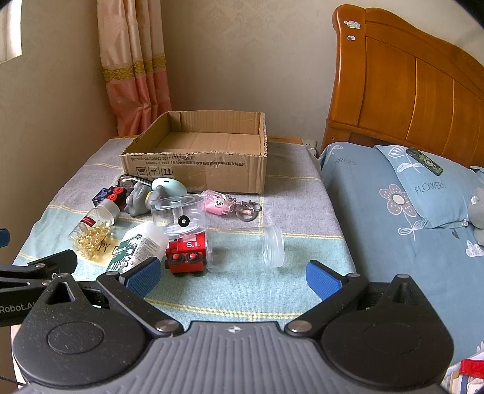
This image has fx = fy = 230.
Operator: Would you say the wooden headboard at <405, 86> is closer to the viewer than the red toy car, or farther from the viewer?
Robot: farther
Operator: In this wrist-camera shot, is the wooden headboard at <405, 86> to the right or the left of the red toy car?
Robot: right
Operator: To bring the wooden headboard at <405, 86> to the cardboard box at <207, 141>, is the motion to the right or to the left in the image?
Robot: left
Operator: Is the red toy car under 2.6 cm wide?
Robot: no
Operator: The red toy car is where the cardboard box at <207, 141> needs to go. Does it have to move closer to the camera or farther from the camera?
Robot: closer
